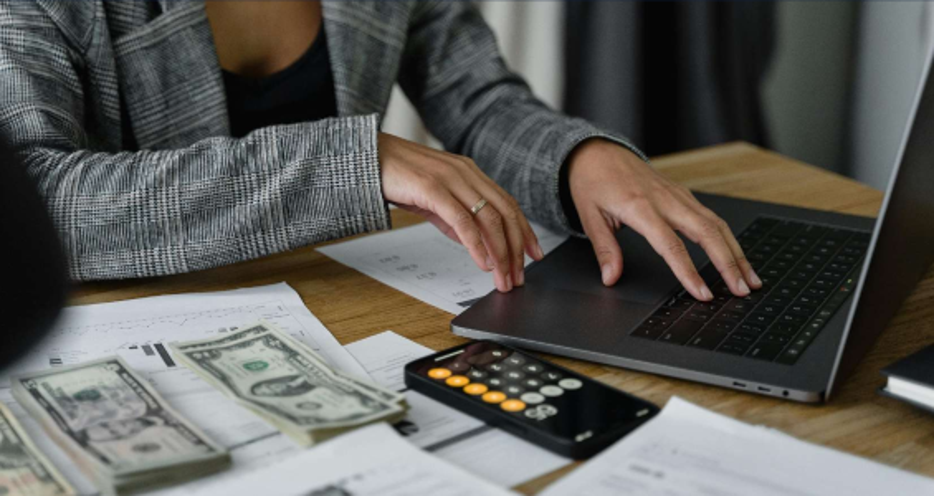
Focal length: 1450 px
The vector from the paper document at 427,263 to the laptop keyboard at 781,300 has a length of 27 cm.
The camera's distance to the laptop keyboard at 781,300 comes out to 97 cm.
